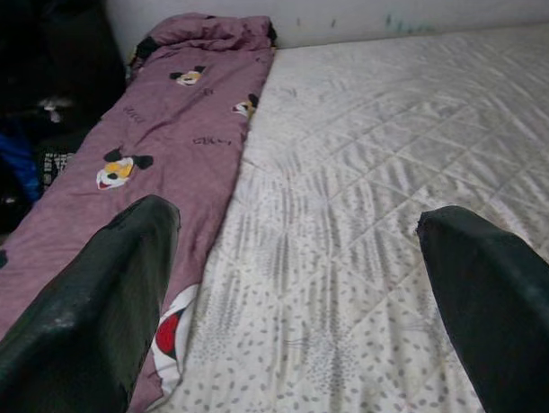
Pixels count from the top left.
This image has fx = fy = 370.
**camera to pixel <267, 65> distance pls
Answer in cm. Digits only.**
113.9

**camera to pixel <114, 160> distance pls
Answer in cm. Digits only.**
82.0

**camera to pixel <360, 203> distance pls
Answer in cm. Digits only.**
63.5

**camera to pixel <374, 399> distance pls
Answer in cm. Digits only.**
40.0

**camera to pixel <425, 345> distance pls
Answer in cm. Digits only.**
43.6

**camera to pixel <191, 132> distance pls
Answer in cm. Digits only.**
86.2

